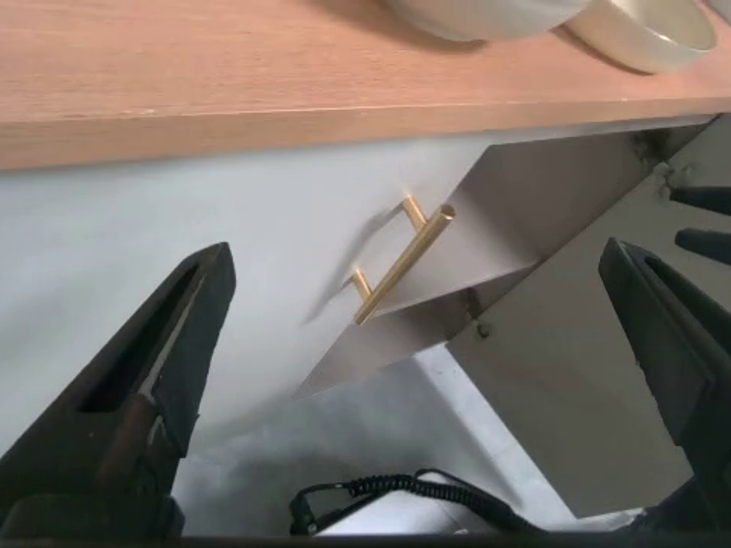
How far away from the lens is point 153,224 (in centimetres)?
23.2

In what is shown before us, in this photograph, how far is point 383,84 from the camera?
204 millimetres

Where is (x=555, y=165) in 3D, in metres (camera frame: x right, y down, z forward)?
(0.267, -0.154, 0.687)

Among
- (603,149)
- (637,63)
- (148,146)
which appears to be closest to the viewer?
(148,146)

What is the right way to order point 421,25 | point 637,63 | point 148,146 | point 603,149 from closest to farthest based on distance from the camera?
point 148,146
point 421,25
point 637,63
point 603,149

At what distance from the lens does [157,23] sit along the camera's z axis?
161 mm

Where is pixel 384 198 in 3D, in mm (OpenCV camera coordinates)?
(12, -49, 319)

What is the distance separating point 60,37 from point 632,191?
2.041ft

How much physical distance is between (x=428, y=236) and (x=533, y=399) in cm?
60.9

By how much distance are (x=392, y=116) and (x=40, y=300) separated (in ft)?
0.628

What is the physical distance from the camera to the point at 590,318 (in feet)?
2.307

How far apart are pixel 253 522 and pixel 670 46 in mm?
824

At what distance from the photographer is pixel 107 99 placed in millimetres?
145

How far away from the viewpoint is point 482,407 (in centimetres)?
105.3

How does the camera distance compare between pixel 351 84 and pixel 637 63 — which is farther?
pixel 637 63

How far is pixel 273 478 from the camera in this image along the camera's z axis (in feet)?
2.733

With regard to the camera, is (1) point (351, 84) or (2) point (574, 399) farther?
(2) point (574, 399)

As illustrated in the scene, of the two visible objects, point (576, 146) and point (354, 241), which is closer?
point (354, 241)

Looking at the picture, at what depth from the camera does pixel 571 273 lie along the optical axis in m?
0.701

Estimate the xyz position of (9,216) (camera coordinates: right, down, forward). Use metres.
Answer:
(-0.132, -0.021, 0.187)

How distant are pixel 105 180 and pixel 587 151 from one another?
0.609m

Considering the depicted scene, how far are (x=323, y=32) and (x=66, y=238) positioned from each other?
138mm

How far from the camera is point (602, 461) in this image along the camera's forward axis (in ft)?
2.483
